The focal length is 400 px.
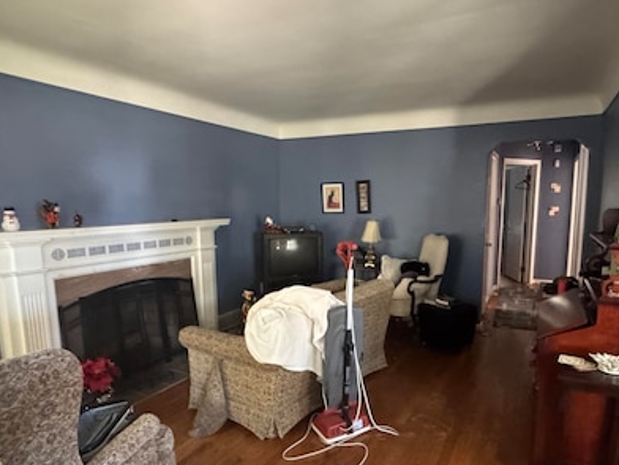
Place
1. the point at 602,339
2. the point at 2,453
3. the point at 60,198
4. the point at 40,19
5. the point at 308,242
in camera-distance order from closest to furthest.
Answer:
the point at 2,453
the point at 602,339
the point at 40,19
the point at 60,198
the point at 308,242

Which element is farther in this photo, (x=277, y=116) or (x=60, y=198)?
(x=277, y=116)

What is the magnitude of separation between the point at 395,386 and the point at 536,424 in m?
1.30

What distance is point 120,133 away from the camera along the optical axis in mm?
3522

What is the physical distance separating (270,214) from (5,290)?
308 cm

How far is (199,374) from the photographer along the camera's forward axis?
8.68 ft

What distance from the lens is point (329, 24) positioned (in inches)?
93.7

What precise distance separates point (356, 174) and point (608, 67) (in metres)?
2.75

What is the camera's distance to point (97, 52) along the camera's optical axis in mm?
2977

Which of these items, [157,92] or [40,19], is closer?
[40,19]

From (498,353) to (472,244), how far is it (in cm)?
126

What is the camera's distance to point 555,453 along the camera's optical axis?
1.73 metres

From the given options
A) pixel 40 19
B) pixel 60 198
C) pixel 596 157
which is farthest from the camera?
pixel 596 157

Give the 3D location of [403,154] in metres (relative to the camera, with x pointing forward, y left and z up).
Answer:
(4.68, -1.14, 0.89)

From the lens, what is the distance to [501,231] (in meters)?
6.07

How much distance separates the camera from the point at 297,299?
91.2 inches

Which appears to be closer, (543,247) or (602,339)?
(602,339)

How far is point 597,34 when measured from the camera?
2.32 m

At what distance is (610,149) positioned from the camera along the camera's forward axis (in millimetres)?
3219

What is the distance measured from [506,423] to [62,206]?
3.43 m

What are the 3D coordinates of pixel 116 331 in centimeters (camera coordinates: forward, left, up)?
(335, 152, -81)

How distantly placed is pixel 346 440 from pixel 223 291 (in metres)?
2.61

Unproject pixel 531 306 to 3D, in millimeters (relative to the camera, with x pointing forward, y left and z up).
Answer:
(4993, -2985, -993)
